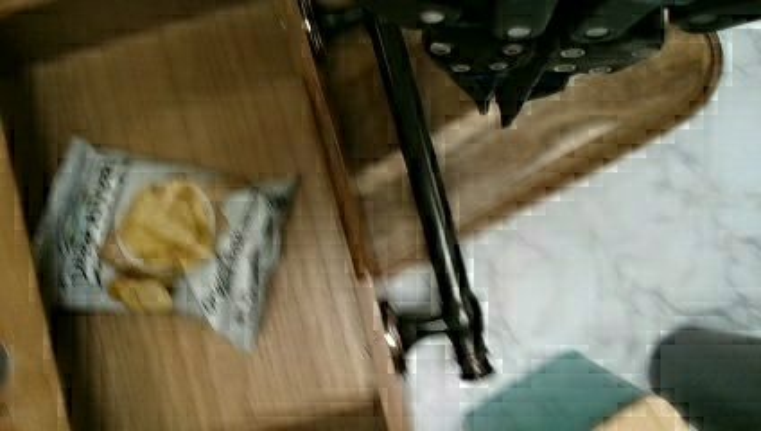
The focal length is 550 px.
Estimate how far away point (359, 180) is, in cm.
43.9
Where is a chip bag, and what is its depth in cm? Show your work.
Position in the image: (157, 237)
Edges: (46, 213), (275, 265)
Size in the image = sqrt((275 - 46)^2 + (265 - 213)^2) = 235 px
Actual size: about 17.2 cm
Distance from the camera = focal length * actual size / size in the image = 550 * 17.2 / 235 = 40.3 cm
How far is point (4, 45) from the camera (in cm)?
40.0
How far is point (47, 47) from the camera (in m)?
0.417
